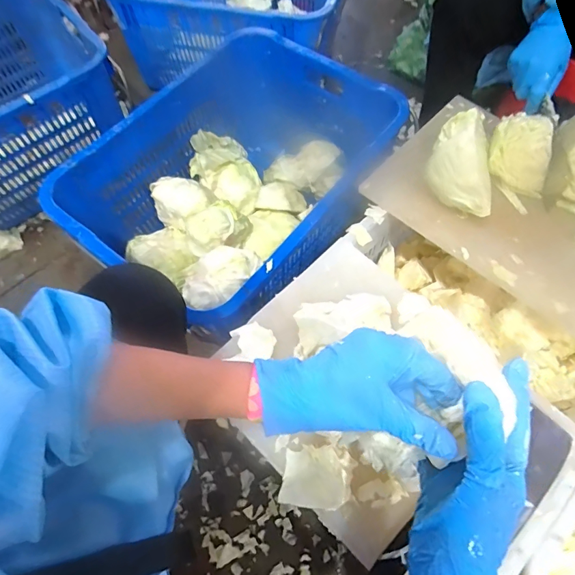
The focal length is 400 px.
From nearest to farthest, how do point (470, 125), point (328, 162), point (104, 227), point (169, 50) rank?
point (470, 125) → point (104, 227) → point (328, 162) → point (169, 50)

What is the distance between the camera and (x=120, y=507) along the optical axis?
381mm

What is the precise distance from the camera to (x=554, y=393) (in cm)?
57.4

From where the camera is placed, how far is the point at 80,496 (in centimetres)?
35.3

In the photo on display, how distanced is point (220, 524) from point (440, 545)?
576 mm

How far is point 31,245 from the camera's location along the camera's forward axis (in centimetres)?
101.4

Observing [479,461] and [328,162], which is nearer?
[479,461]

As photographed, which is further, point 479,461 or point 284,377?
point 284,377

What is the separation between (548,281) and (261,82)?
76.2 cm

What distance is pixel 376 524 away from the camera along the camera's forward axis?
0.443m

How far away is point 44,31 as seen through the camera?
107.3cm

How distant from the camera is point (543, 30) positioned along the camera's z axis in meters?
0.636

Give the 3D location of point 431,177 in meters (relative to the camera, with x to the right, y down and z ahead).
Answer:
(0.227, -0.174, 0.631)

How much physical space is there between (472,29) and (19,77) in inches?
46.55

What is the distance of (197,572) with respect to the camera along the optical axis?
69.6cm

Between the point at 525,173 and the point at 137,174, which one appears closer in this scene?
the point at 525,173

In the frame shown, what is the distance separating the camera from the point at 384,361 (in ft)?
0.978

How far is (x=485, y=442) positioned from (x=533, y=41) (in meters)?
0.672

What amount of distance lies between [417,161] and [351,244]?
0.211 m

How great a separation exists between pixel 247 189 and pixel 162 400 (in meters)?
0.706

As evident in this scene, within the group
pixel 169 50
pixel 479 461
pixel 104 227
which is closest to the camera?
pixel 479 461

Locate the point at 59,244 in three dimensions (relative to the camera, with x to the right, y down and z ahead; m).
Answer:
(-0.586, -0.110, 1.024)

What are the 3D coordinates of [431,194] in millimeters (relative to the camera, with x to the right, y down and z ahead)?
(238, -153, 662)
